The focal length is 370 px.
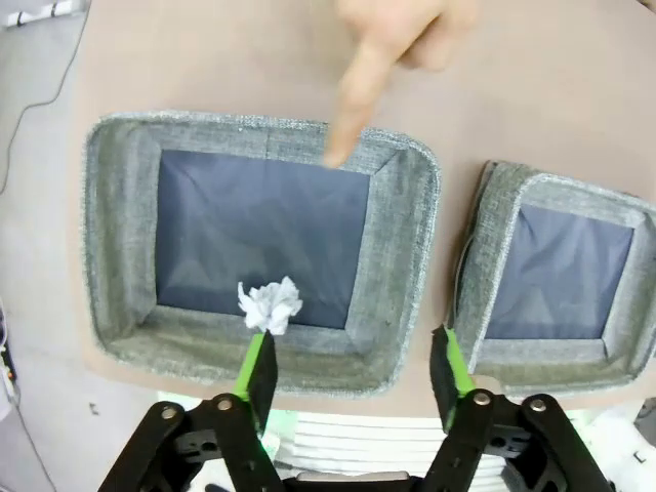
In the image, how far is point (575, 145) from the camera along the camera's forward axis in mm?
341

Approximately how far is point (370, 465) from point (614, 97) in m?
0.70

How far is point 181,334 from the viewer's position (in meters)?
0.36

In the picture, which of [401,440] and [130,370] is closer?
[130,370]

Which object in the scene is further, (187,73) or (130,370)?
(130,370)

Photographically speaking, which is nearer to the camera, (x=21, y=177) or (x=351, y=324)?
(x=351, y=324)

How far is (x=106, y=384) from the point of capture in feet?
4.63

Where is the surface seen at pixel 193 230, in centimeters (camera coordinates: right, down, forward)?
(-13.6, -2.1, 34.5)

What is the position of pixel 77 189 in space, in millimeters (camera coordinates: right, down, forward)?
(-278, -68, 334)

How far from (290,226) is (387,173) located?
10.3 centimetres

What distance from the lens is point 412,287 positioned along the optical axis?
0.29 meters

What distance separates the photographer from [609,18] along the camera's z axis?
0.30 metres

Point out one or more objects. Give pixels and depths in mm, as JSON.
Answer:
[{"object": "crumpled white paper ball", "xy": [271, 304], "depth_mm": 342}]

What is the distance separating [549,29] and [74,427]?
2.33m

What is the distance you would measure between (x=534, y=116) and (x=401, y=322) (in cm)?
25.6

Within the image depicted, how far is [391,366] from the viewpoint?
0.31m

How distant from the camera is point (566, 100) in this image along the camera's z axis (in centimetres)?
32.8

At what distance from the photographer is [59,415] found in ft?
4.80
